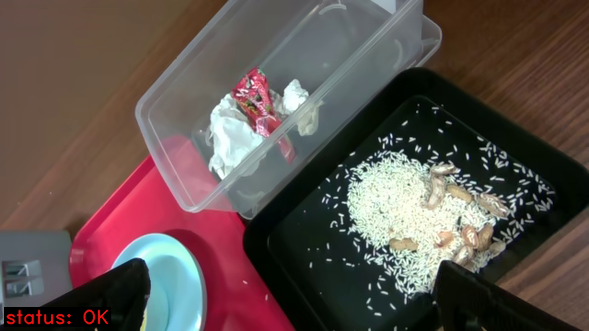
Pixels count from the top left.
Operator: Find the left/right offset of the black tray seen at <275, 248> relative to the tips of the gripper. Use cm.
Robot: left 2.0
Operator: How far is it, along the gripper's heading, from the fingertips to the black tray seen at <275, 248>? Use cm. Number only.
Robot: 20.4
